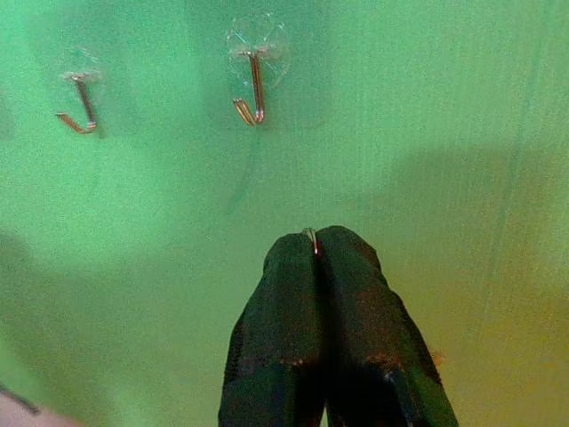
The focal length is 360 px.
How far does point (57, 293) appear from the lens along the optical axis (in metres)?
0.24

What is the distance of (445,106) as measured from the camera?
0.357 feet

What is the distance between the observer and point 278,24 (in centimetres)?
11.6

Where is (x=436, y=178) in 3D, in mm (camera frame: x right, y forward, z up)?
(50, 119, 10)

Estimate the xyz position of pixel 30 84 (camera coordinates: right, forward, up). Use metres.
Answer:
(-0.116, 0.164, 0.057)

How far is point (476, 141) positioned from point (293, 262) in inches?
2.85

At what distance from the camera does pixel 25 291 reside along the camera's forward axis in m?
0.26

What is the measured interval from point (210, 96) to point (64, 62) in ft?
0.23

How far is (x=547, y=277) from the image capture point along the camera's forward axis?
4.63 inches

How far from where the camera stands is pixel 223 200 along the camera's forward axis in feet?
0.51

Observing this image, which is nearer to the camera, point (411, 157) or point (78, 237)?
point (411, 157)

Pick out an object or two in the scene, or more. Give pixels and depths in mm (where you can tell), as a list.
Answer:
- keys (309, 235)
- upper-centre hook (258, 90): 128 mm

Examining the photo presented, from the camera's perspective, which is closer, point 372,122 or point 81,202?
point 372,122

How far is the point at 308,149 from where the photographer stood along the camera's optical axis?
0.13 metres

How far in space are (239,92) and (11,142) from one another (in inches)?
5.50

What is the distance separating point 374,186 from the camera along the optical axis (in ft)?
0.42

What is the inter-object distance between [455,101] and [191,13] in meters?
0.09

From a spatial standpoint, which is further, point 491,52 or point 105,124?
point 105,124
